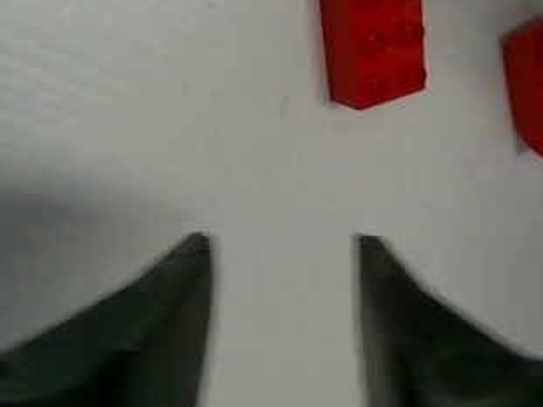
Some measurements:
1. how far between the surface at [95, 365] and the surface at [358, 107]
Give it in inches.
approximately 7in
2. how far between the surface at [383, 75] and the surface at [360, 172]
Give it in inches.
approximately 2in
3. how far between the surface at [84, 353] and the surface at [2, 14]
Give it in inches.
approximately 6in
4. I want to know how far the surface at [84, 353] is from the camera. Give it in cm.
approximately 8cm
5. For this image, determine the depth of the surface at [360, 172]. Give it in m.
approximately 0.27m
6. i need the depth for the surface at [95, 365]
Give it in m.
approximately 0.08m
